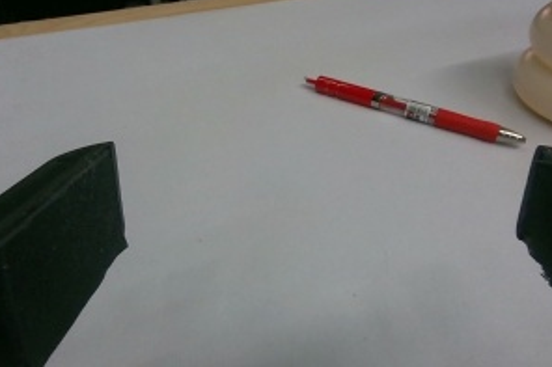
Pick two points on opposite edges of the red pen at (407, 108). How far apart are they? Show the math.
Real size ≈ 14.9 cm
Edges: (306, 80), (525, 142)
Size in pixels = sqrt((525 - 306)^2 + (142 - 80)^2) = 228 px
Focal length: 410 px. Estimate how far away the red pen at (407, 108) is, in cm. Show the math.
Distance = focal length * real size / size in pixels = 410 * 14.9 / 228 = 26.8 cm
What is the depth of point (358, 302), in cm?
16.9
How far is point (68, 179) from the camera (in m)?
0.07
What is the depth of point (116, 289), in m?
0.17
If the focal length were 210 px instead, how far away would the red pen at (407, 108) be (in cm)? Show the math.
Distance = focal length * real size / size in pixels = 210 * 14.9 / 228 = 13.7 cm
